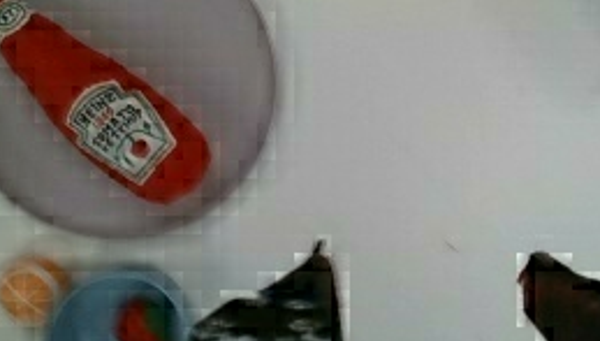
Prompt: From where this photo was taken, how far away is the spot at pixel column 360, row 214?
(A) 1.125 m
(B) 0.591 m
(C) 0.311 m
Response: (B) 0.591 m

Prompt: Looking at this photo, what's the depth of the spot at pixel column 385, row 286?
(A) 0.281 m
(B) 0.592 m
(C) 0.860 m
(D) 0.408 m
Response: (B) 0.592 m

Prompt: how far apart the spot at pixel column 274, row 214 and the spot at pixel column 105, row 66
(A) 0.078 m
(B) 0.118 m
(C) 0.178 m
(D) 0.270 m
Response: (C) 0.178 m

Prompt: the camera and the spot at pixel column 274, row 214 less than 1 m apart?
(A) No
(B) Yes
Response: (B) Yes

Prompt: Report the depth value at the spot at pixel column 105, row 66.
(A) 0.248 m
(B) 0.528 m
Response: (B) 0.528 m

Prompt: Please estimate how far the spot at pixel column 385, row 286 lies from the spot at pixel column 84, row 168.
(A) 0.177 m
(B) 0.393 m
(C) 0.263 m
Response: (C) 0.263 m

